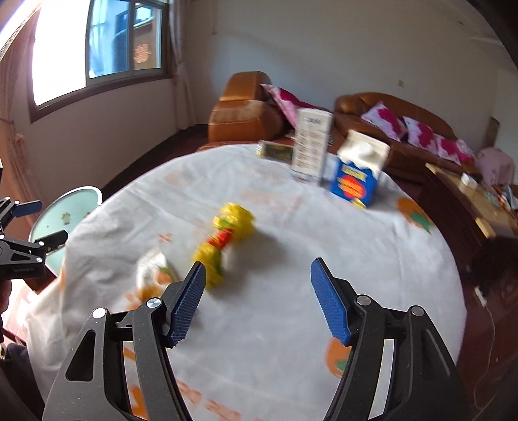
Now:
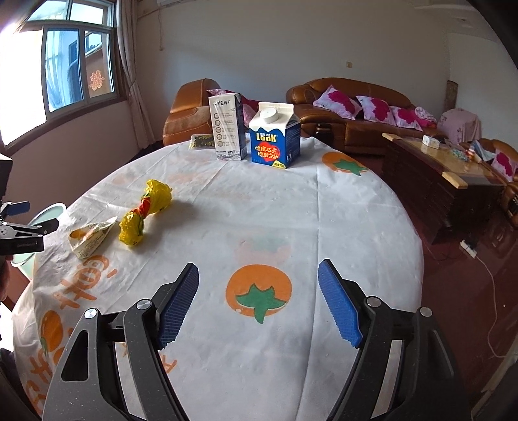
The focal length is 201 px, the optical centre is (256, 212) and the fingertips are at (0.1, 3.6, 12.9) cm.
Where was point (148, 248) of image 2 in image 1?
[230, 293]
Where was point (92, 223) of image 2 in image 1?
[147, 240]
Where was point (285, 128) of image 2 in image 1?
[377, 170]
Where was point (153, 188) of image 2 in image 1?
[237, 218]
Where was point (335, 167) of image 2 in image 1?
[410, 219]
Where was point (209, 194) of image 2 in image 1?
[294, 229]
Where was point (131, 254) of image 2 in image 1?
[209, 298]
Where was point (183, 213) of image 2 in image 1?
[267, 251]
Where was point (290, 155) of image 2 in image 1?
[371, 196]
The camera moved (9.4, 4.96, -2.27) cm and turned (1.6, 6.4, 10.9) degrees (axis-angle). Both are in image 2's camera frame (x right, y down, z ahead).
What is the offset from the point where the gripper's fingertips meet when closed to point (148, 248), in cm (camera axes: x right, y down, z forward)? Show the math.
Match in image 1: (230, 293)
Lens distortion: too large to triangulate
Depth ≈ 20.2 cm
Right of the camera ≈ -12.3 cm
Down from the camera ≈ 4.1 cm
From the fingertips = (right, down, depth) − fingertips = (-12.3, 4.1, 20.2) − (0.1, 3.6, 12.9) = (-12.4, 0.5, 7.3) cm
Between the fingers? no
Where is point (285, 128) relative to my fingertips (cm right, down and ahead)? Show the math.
Match in image 1: (377, 170)
Lens distortion: too large to triangulate
Depth ≈ 30.2 cm
Right of the camera ≈ 4.6 cm
Down from the camera ≈ -13.6 cm
From the fingertips = (right, down, depth) − fingertips = (4.6, -13.6, 30.2) − (0.1, 3.6, 12.9) = (4.5, -17.2, 17.3) cm
Between the fingers? no
